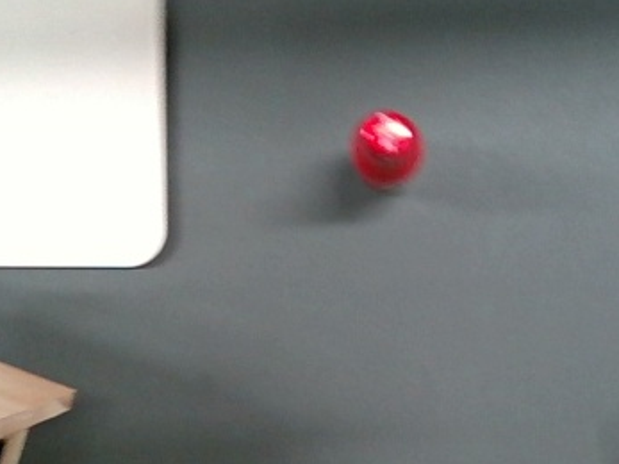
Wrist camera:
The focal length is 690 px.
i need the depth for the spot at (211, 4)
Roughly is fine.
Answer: The spot at (211, 4) sits about 63 centimetres away.
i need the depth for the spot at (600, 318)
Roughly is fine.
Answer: The spot at (600, 318) sits about 59 centimetres away.
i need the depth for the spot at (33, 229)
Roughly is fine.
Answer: The spot at (33, 229) sits about 64 centimetres away.
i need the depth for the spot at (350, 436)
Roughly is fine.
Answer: The spot at (350, 436) sits about 61 centimetres away.
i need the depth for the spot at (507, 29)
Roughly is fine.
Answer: The spot at (507, 29) sits about 61 centimetres away.
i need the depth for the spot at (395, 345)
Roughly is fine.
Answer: The spot at (395, 345) sits about 61 centimetres away.
